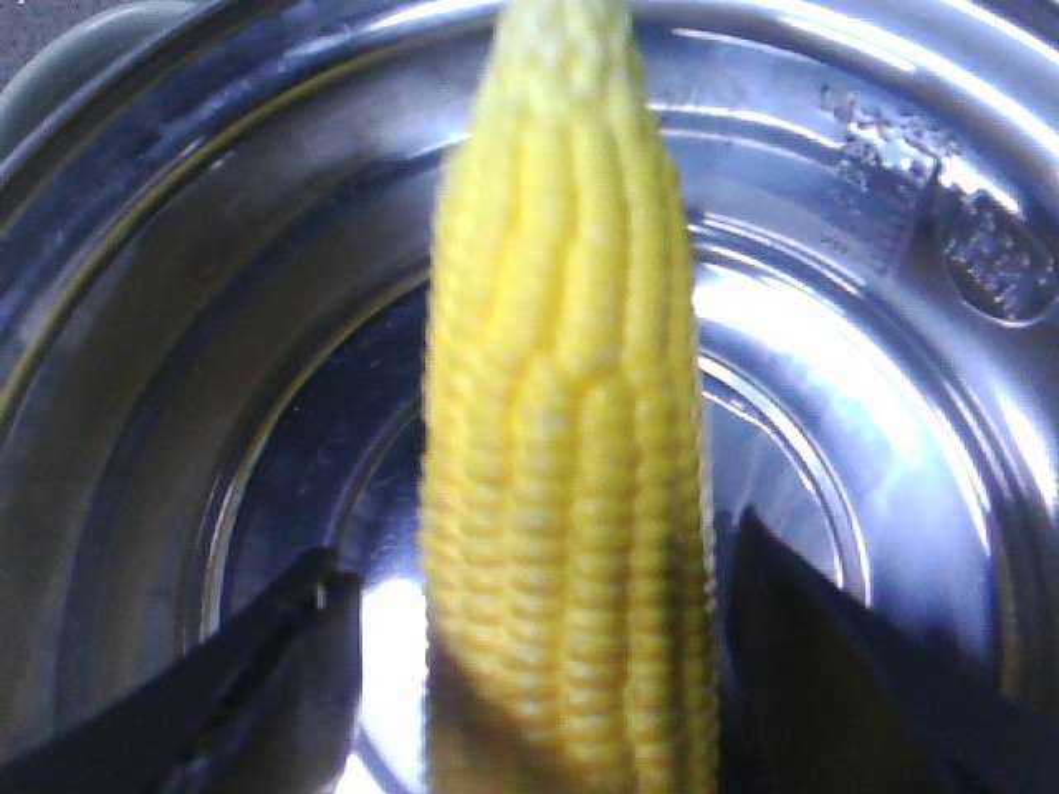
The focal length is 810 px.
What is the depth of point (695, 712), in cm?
11.0
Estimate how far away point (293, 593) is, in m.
0.097
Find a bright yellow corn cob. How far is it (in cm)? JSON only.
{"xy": [568, 561], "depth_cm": 10.3}
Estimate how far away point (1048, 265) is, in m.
0.139
